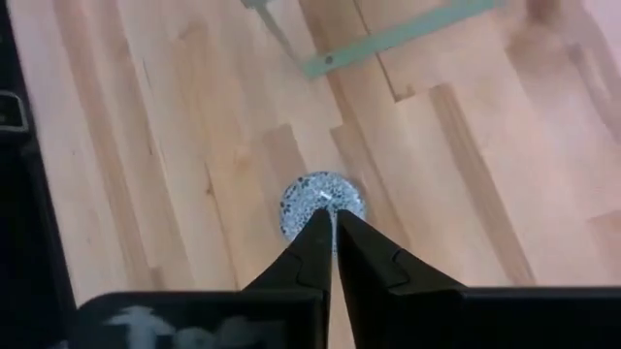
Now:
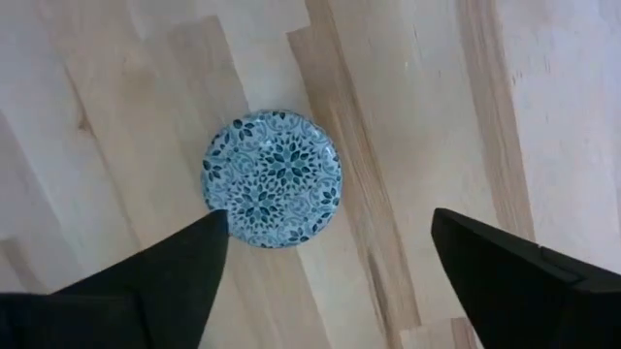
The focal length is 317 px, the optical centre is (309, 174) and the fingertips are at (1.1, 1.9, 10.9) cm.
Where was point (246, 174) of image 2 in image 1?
[306, 208]
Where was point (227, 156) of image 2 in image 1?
[294, 198]
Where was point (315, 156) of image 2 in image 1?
[345, 196]
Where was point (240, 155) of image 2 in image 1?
[301, 197]
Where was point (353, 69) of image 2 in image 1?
[372, 147]
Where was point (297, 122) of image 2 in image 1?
[334, 177]
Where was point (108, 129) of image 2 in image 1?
[223, 193]
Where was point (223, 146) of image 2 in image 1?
[292, 193]
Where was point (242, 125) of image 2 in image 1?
[303, 180]
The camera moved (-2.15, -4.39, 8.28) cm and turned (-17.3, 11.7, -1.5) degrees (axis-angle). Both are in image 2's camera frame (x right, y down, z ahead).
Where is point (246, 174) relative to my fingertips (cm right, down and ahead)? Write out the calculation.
Match in image 1: (306, 208)
Lens distortion: small
With the camera's turn undone = (306, 208) rotated by (17.3, -11.7, 1.5) degrees = (240, 110)
Shift in y = 110 - 174 = -64 px
Pixels from centre = 110 - 174 = -64 px
Depth = (focal length * move down - pixels from centre * move ahead) / shift = (317 * (-4.39) - (-64) * 8.28) / (-64) = (-1391.63 - (-529.92)) / (-64) = -861.71 / (-64) = 13.5 cm
Right of the camera = (x - centre x) * depth / focal length = (246 - 309) * 13.5 / 317 = -2.7 cm
Down from the camera = (y - centre y) * depth / focal length = (174 - 174) * 13.5 / 317 = 0.0 cm
From the fingertips = (right, down, depth) - fingertips = (-2.7, 0.0, 13.5) - (1.1, 1.9, 10.9) = (-3.8, -1.9, 2.6) cm
Between the fingers? no
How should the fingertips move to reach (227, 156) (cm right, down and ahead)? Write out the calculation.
Match in image 1: (294, 198)
Lens distortion: small
With the camera's turn undone = (294, 198) rotated by (17.3, -11.7, 1.5) degrees = (227, 99)
Shift in y = 99 - 156 = -57 px
Pixels from centre = 99 - 174 = -75 px
Depth = (focal length * move down - pixels from centre * move ahead) / shift = (317 * (-4.39) - (-75) * 8.28) / (-57) = (-1391.63 - (-621)) / (-57) = -770.63 / (-57) = 13.5 cm
Right of the camera = (x - centre x) * depth / focal length = (227 - 309) * 13.5 / 317 = -3.5 cm
Down from the camera = (y - centre y) * depth / focal length = (156 - 174) * 13.5 / 317 = -0.8 cm
From the fingertips = (right, down, depth) - fingertips = (-3.5, -0.8, 13.5) - (1.1, 1.9, 10.9) = (-4.6, -2.7, 2.6) cm
Between the fingers? no
